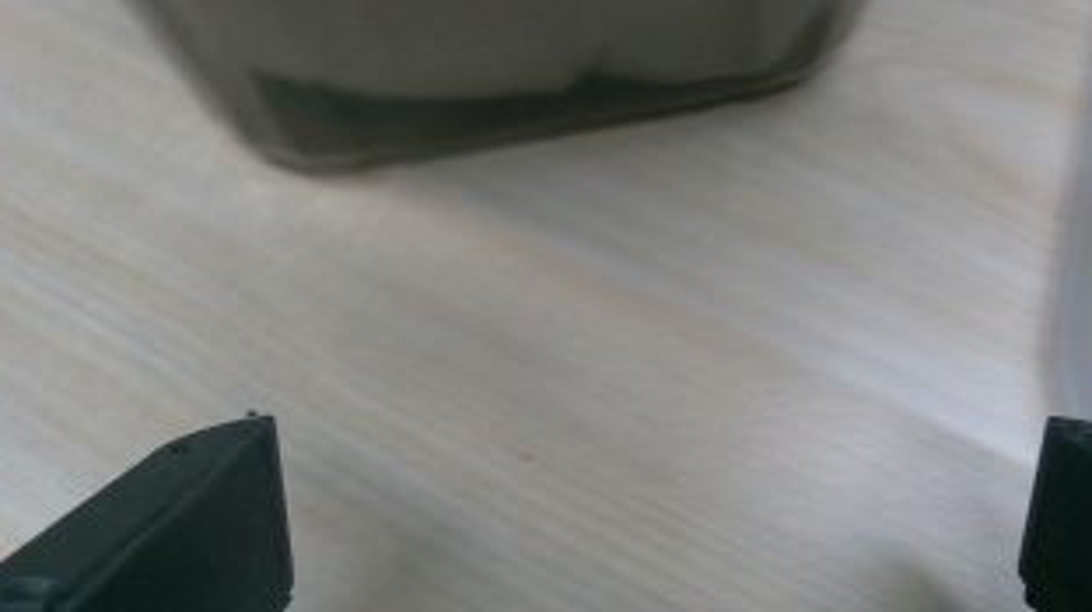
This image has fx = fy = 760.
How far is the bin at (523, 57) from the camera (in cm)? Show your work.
Actual span ≈ 11.3 cm
Edges: (183, 69), (817, 69)
Span in pixels = 817 - 183 = 634 px
Depth = focal length × actual span / span in pixels = 760 × 11.3 / 634 = 13.5 cm
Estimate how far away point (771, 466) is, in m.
0.115
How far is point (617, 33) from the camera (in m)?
0.124
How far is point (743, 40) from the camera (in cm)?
13.3
